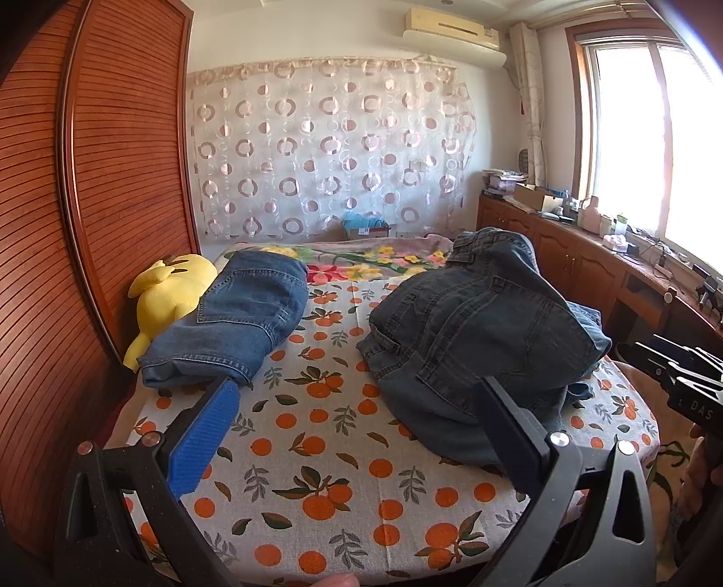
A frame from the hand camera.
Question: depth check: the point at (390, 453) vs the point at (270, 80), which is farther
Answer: That would be the point at (270, 80).

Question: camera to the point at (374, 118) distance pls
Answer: Somewhere near 1.71 m.

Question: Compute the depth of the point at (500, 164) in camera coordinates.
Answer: Looks like 1.92 m.

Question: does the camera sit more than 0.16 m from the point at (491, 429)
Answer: no

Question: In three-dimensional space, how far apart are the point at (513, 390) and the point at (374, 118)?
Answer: It comes to 2.07 m.

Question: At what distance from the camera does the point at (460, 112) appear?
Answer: Around 1.70 m.

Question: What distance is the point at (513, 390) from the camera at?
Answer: 0.21 m or so.

